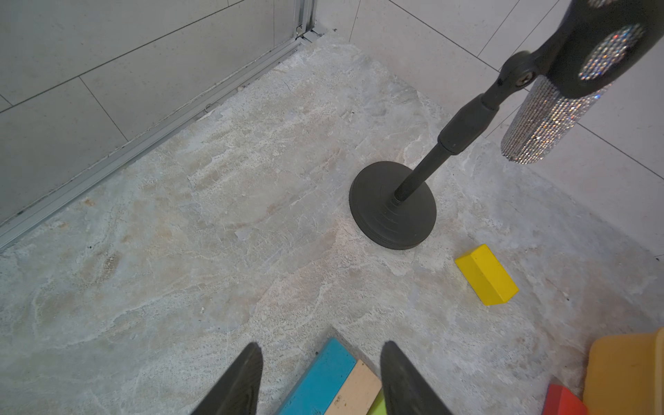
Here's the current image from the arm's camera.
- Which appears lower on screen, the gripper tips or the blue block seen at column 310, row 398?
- The blue block seen at column 310, row 398.
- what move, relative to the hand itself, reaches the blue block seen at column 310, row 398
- 10 millimetres left, 124 millimetres down and 46 millimetres forward.
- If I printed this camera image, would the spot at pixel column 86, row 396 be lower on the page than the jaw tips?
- Yes.
